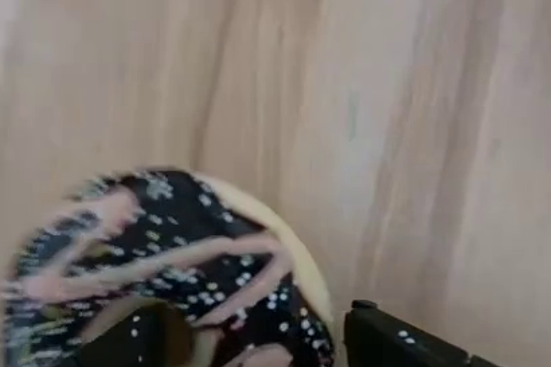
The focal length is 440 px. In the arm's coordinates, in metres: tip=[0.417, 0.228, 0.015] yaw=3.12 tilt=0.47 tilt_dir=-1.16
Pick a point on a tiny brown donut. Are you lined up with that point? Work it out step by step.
Tiny brown donut: at (147, 241)
Going straight down, the gripper lands at: (255, 316)
Error right in the image ≈ -0.021 m
Error up in the image ≈ 0.018 m
Image right, in the arm's axes = (cos(yaw), sin(yaw)) = (cos(3.12), sin(3.12)) = (-1.000, 0.022)
Image up, in the arm's axes = (-sin(yaw), cos(yaw)) = (-0.022, -1.000)
Move = error right × image right + error up × image up = -0.021 × (-1.000, 0.022) + 0.018 × (-0.022, -1.000) = (0.021, -0.018) m
New position = tip + move = (0.417, 0.228) + (0.021, -0.018) = (0.438, 0.210) m
Distance to move = √(0.021² + (-0.018)²) = 0.028 m
Lined up (within 0.02 m)? 0.028 ≥ 0.02, so no
